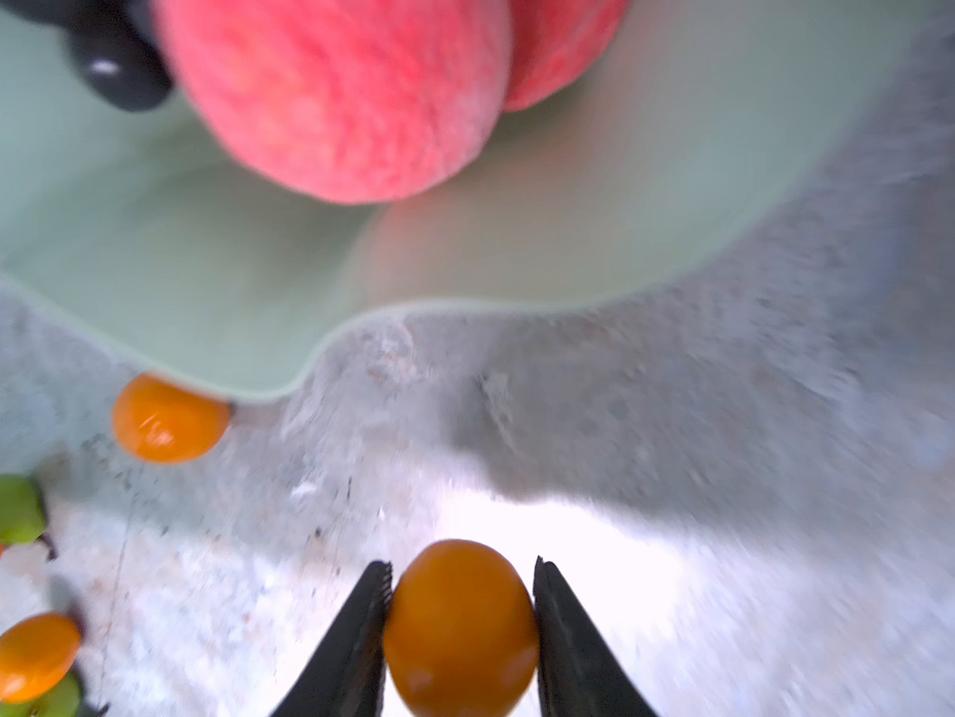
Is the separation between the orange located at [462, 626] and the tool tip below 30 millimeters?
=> yes
